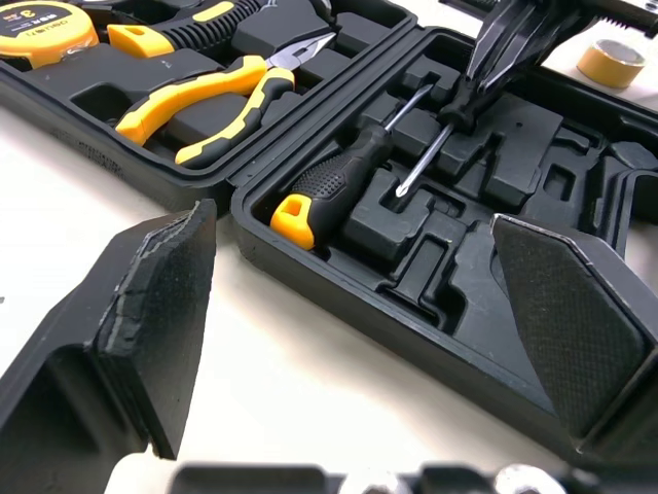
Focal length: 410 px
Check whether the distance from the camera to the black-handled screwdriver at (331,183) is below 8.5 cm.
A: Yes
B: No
B
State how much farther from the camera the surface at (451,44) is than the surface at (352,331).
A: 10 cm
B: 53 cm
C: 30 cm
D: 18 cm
A
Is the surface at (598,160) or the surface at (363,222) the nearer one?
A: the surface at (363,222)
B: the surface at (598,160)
A
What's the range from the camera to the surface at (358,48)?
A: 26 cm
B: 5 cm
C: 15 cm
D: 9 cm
A
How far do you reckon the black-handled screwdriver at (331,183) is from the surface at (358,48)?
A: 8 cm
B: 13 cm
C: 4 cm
B
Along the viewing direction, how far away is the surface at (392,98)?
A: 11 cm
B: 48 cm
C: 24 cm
C
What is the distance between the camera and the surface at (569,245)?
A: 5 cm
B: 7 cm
B
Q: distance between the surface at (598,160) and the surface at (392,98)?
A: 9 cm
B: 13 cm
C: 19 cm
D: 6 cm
B
